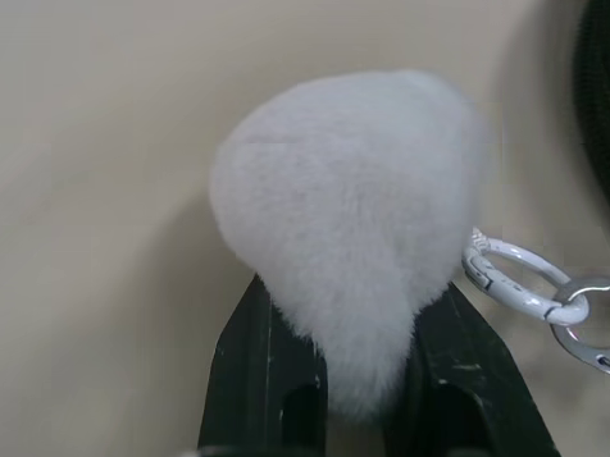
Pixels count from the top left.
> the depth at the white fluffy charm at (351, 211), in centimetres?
6.6 cm from the camera.
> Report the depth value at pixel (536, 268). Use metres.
Around 0.096 m.
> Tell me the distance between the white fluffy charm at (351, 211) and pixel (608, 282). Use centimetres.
Straight line: 5.5 cm.
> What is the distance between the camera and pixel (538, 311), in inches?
Maybe 3.2 in.
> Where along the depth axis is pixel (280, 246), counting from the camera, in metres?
Its depth is about 0.067 m.
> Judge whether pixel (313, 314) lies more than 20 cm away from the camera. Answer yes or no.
no
